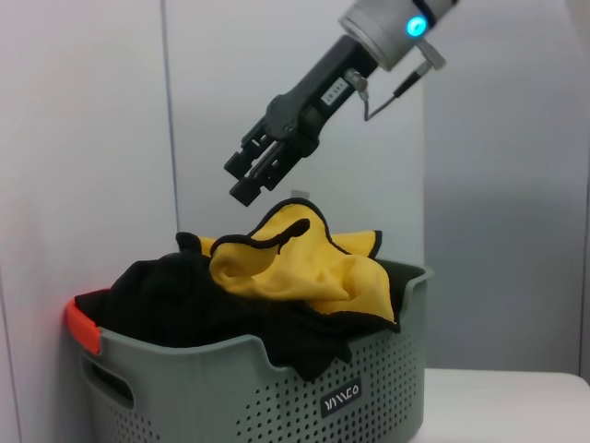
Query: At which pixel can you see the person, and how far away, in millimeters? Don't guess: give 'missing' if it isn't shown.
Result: missing
Query: Give the pixel coordinates of the black cloth. Don't guess: give 'missing' if it isn't shown.
Result: (167, 305)
Query: Estimate depth: point (219, 407). (Unit: millimeters) Number only.
Result: 458
Query: Find a grey storage box. Give the pixel, then the depth in millimeters. Don't guess: give 'missing' if it isn't shown.
Result: (277, 389), 491 mm
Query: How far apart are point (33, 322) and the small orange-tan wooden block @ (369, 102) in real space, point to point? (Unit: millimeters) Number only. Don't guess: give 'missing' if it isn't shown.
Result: missing
Query: Find the yellow-orange towel and give the pixel. Don't guess: give 'missing' if it isn't shown.
Result: (295, 268)
